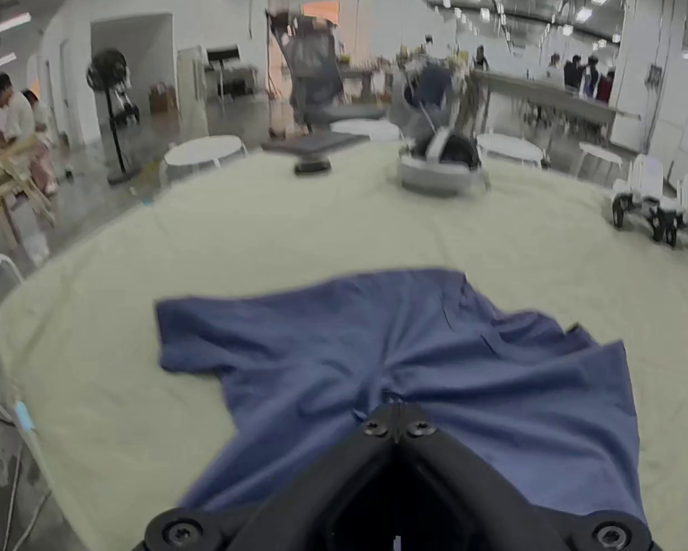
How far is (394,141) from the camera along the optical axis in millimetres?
991

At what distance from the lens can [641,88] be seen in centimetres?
289.4

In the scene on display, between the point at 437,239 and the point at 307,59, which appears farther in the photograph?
the point at 307,59

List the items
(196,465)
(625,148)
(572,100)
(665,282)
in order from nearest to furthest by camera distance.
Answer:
1. (196,465)
2. (665,282)
3. (572,100)
4. (625,148)

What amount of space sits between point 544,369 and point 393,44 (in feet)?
25.461

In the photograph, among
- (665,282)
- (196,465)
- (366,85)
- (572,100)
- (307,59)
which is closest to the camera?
(196,465)

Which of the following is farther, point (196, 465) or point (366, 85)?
point (366, 85)

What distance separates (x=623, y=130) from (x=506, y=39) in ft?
11.356

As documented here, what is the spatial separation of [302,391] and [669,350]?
45.8cm

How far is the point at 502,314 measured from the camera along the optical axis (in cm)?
31.7

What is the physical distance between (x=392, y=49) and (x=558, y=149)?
188.44 inches

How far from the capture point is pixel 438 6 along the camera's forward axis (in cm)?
524.2

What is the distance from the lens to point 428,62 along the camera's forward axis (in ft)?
5.914

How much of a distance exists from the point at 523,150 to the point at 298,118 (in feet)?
4.363

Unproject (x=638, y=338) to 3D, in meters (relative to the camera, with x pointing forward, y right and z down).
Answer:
(0.273, 0.373, 0.087)

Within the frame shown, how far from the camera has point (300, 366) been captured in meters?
0.275

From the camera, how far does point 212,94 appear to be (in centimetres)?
586.3

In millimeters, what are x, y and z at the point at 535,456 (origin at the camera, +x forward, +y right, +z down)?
(185, 143, 146)

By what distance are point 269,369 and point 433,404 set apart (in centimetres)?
14.6

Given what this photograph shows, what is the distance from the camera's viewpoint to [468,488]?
0.190 ft

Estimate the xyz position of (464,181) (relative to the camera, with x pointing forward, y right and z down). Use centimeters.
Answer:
(58.9, 24.4, -19.6)

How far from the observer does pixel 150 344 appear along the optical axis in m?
0.309

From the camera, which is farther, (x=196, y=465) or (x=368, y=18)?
(x=368, y=18)
